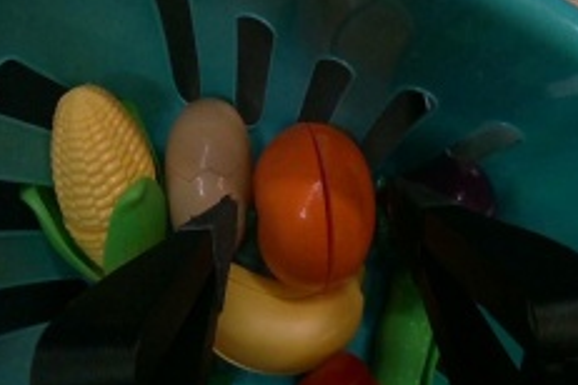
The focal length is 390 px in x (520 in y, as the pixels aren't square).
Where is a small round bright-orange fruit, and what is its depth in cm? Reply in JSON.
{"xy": [314, 186], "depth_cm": 15.8}
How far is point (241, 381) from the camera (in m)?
0.196
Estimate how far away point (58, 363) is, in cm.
7.0
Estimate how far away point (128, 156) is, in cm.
15.1
